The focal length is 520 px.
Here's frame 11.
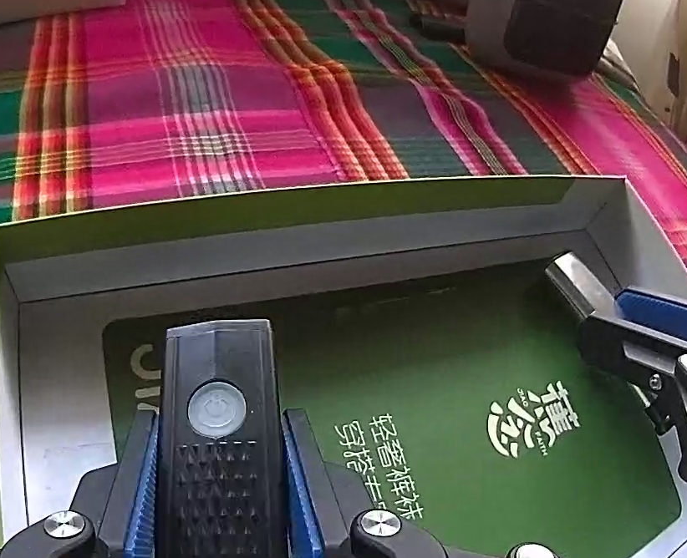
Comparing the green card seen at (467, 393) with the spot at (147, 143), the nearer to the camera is the green card seen at (467, 393).
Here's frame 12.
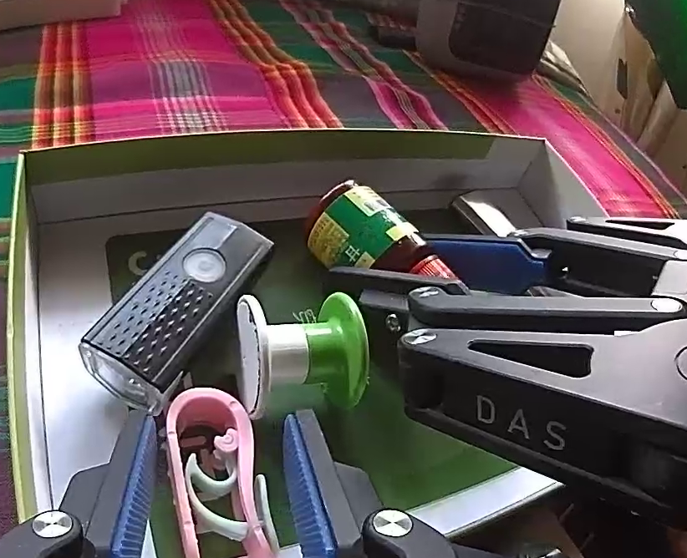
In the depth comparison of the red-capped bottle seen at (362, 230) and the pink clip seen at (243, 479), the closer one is the pink clip.
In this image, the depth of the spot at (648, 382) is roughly eight centimetres.
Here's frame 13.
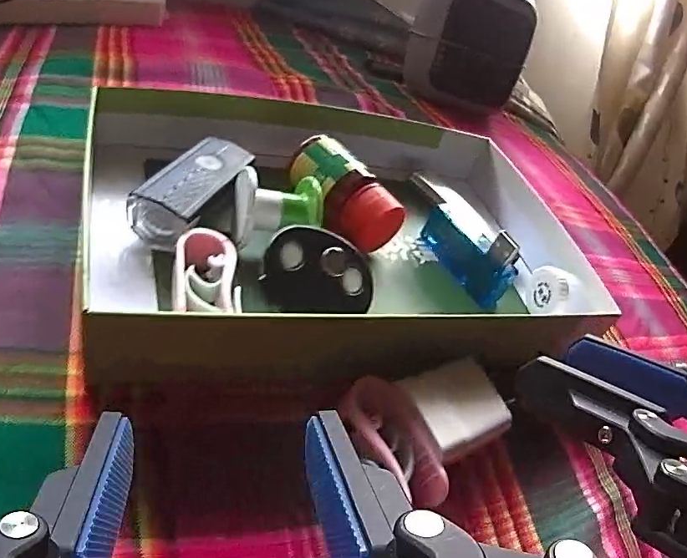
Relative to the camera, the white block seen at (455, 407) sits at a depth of seventeen centimetres.
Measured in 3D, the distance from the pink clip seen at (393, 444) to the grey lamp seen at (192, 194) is twelve centimetres.
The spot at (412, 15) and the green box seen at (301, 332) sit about fifty-five centimetres from each other.
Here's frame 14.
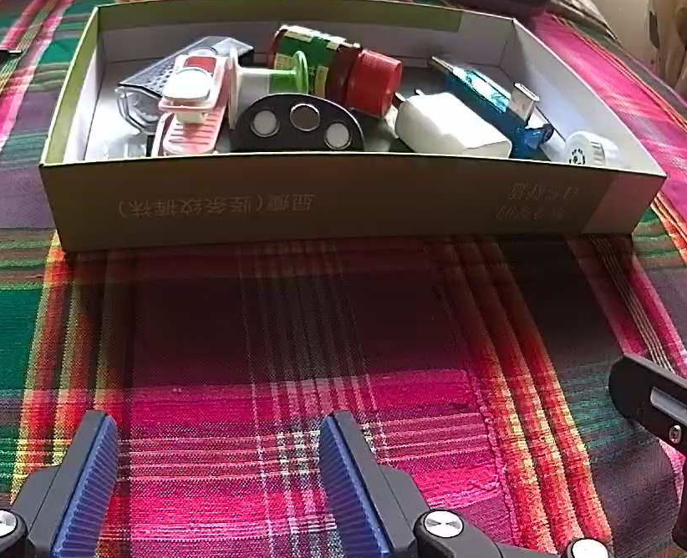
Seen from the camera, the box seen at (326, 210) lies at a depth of sixteen centimetres.
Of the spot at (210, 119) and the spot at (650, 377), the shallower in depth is the spot at (650, 377).
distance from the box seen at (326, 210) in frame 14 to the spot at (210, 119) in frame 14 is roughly five centimetres
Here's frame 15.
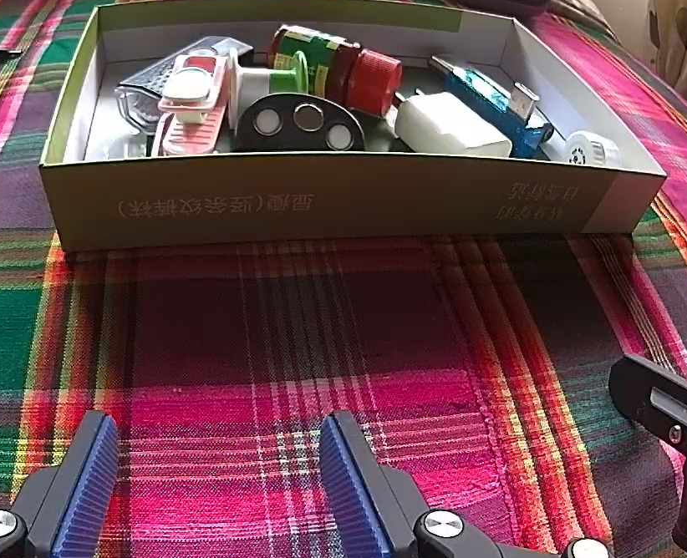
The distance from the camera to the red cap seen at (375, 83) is twenty-one centimetres.
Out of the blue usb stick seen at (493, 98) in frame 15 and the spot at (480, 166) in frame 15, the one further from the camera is the blue usb stick seen at (493, 98) in frame 15.
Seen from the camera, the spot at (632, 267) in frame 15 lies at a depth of twenty centimetres.
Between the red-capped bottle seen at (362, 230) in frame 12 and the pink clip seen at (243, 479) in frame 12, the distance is nine centimetres.
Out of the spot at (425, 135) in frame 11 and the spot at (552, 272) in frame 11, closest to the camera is the spot at (552, 272) in frame 11.
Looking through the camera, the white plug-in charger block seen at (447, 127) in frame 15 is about twenty centimetres away.
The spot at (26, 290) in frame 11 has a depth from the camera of thirteen centimetres.
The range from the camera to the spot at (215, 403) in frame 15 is thirteen centimetres.
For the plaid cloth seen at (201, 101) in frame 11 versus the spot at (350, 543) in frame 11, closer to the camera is the spot at (350, 543) in frame 11.
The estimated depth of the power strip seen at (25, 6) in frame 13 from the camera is thirty-two centimetres.
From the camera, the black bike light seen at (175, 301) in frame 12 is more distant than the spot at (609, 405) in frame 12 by six centimetres.
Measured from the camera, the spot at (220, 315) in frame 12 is fourteen centimetres away.
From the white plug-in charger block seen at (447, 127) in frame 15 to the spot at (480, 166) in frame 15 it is four centimetres.
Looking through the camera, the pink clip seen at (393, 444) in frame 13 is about sixteen centimetres away.
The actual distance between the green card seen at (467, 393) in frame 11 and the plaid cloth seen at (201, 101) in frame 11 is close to sixteen centimetres.
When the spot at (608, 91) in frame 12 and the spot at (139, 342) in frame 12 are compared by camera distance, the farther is the spot at (608, 91) in frame 12.
